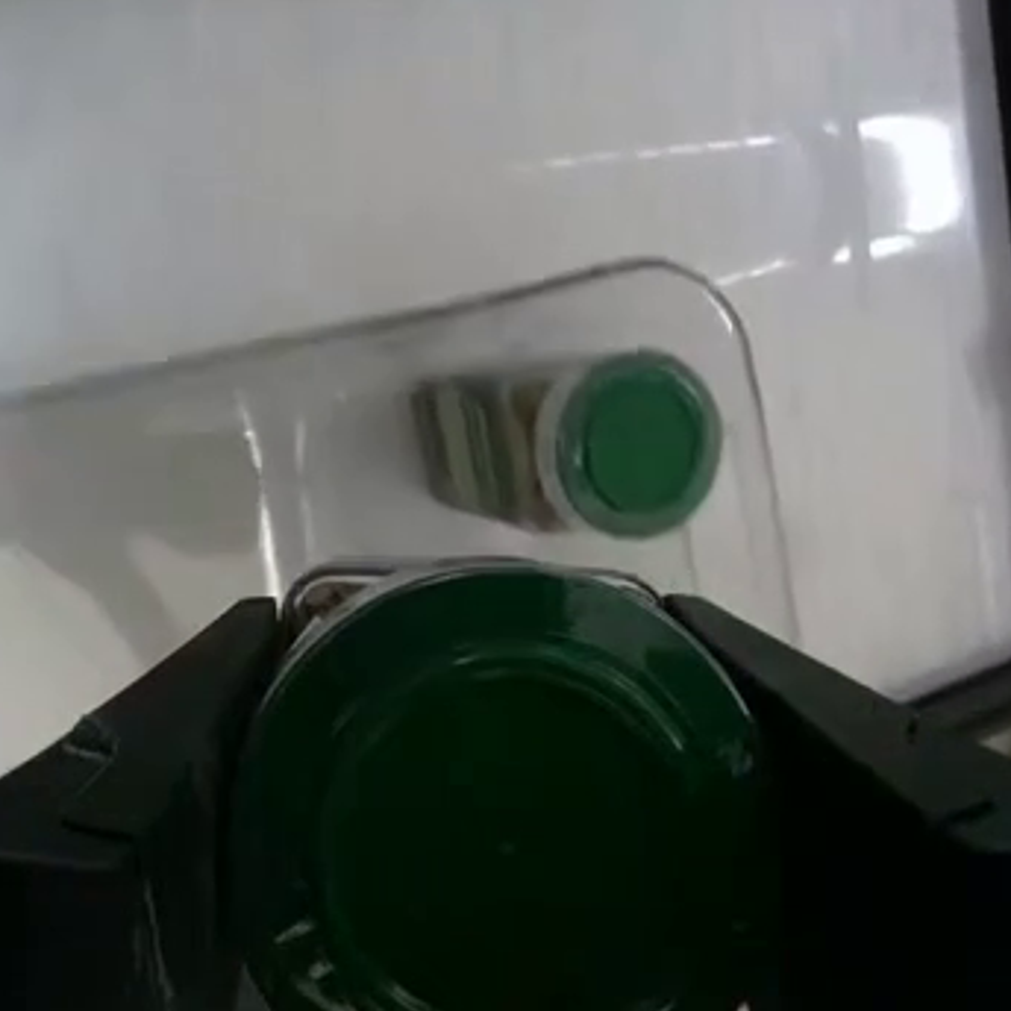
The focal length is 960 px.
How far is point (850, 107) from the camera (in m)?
0.373
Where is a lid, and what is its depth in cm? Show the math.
Location: (495, 715)
Opposite edges: (236, 790), (771, 790)
Size in pixels = 771 - 236 = 535 px
Physical size ≈ 4.4 cm
Depth = focal length * physical size / size in pixels = 960 * 4.4 / 535 = 7.9 cm
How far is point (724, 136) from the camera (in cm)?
35.6
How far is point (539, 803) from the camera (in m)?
0.075
